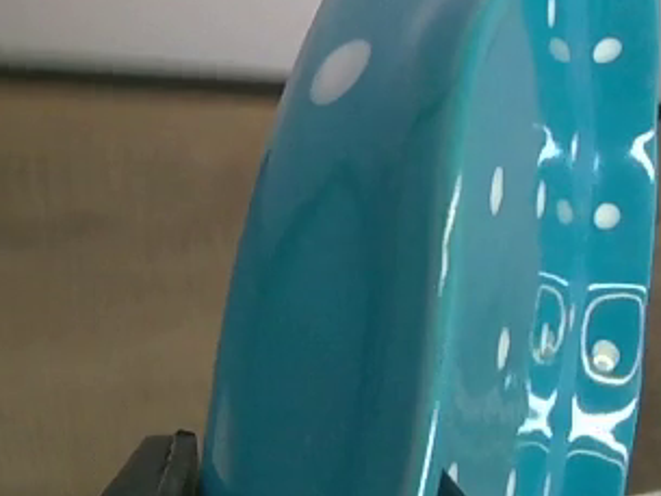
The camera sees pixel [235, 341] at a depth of 7.7 cm.
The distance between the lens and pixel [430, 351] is 6.8 cm.
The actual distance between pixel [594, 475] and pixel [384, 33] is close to 15.9 cm.
